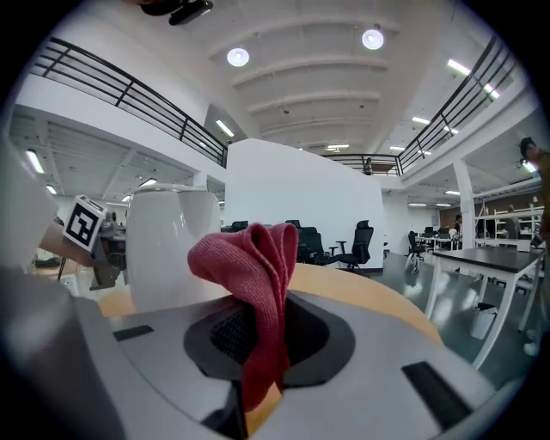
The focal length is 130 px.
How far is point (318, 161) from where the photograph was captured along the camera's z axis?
2822 mm

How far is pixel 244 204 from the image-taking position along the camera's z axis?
329.6 centimetres

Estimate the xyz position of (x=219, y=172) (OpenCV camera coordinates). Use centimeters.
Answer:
(-144.8, -148.2, 330.3)

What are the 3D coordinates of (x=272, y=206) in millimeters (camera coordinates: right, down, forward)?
(18, -458, 3069)

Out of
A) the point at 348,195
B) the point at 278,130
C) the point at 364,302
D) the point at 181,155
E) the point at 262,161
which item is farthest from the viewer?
the point at 278,130

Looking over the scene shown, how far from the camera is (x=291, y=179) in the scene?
2.97m

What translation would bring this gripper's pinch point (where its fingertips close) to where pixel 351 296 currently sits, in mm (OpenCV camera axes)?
(287, 193, 277)

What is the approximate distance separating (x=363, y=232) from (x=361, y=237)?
11.7cm

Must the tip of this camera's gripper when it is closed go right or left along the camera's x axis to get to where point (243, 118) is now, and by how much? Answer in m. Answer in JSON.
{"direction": "left", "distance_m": 1.155}

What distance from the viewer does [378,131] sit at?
13.944 feet

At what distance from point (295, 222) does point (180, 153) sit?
2.74 metres

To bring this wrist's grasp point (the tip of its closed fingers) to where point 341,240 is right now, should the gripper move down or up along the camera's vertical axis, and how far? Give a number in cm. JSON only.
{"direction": "down", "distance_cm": 25.7}

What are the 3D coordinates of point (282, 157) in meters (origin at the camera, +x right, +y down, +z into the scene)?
(0.257, -1.720, 3.050)

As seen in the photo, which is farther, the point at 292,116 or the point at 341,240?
the point at 292,116

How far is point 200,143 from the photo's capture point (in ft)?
9.68

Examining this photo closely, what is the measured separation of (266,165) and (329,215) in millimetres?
1970

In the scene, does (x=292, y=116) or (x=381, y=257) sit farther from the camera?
(x=292, y=116)

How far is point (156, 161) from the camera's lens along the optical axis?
2235 millimetres

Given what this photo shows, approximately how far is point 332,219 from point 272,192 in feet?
4.94

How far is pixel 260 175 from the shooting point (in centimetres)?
318.9

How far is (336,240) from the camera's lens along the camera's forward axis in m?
2.66

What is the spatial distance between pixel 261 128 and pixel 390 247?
818.0 cm

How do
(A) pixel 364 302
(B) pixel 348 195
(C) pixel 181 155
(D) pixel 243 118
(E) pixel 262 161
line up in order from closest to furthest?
1. (A) pixel 364 302
2. (C) pixel 181 155
3. (B) pixel 348 195
4. (E) pixel 262 161
5. (D) pixel 243 118

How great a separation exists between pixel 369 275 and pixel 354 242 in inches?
29.70

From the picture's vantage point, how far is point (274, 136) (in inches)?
246.60

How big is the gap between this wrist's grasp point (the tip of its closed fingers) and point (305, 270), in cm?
66.0
